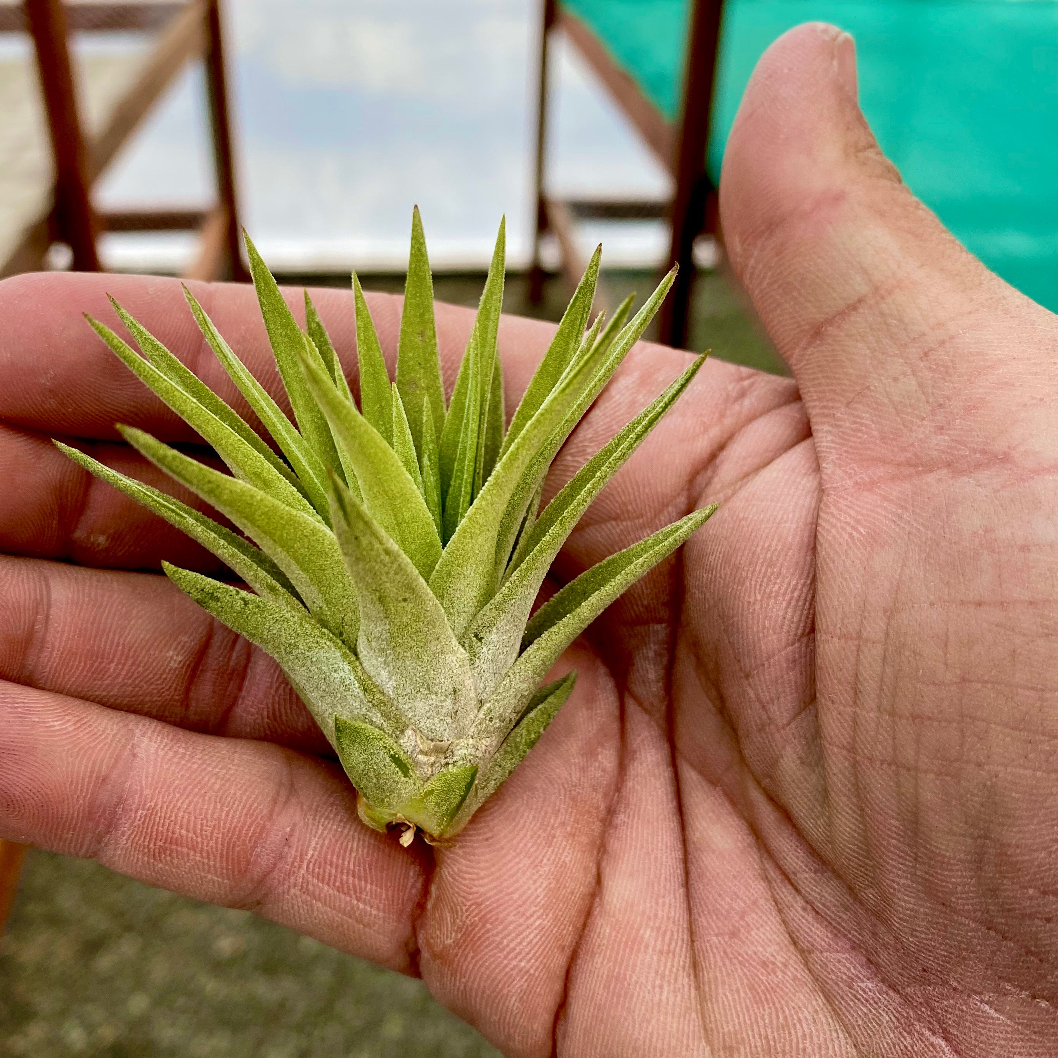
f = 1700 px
Can you measure point (5, 610) to the pointed leaf seen at (521, 479)? In cm, please. about 7.4 cm
Determine whether the rosette of leaves seen at (401, 528) is positioned at a distance of less than 8.5 cm from the camera. Reply YES or NO. NO
For the log: distance between the rosette of leaves seen at (401, 528) and point (274, 630)? In cm, please. about 2.0 cm
depth from camera for the pointed leaf seen at (521, 479)
In cm, please. about 20.6 cm
Is point (274, 630) more than 10 cm from where the picture was taken? Reply YES or NO. YES
distance from camera to point (5, 610)? In cm, please. about 22.8 cm
